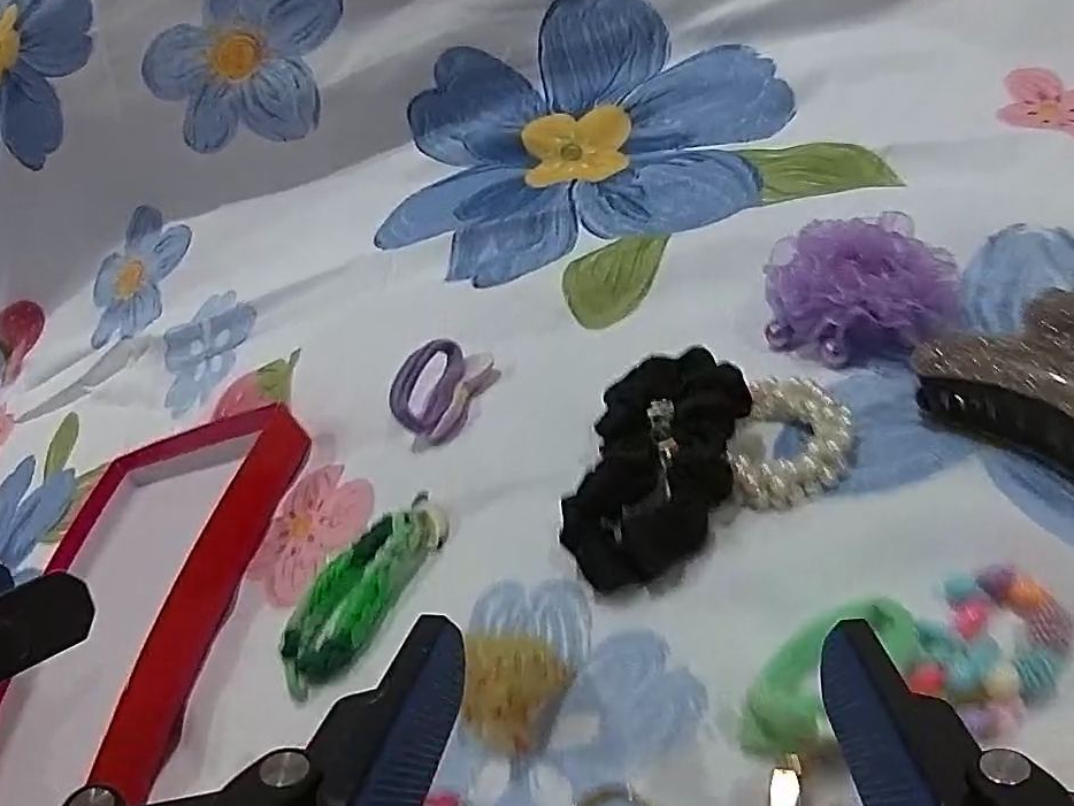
Prompt: The location of the black scrunchie at <638, 509>: how do I move the purple pom flower at <856, 286> there, using the camera's left/right, up/down and forward/back? (Unit: millimetres) Use signs: + is right and up and forward. Answer in JSON.
Response: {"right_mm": -91, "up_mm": -88, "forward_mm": -42}

Prompt: Considering the gripper fingers open to 30 mm, is the black scrunchie at <638, 509> narrow enough to fit between them? Answer in JSON.
Response: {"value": false}

